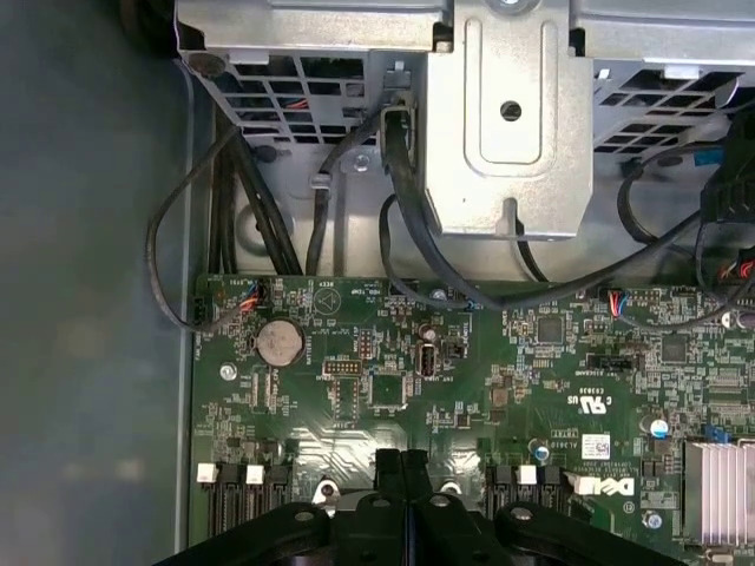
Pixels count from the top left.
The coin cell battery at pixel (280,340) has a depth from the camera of 20.6 centimeters.
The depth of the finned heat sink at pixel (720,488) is 20.3 centimeters.
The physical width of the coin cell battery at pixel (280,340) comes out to 2.2 centimeters.
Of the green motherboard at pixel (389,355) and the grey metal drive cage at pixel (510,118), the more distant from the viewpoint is the green motherboard.
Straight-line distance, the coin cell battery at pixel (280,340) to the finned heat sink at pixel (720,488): 20.3 centimeters.
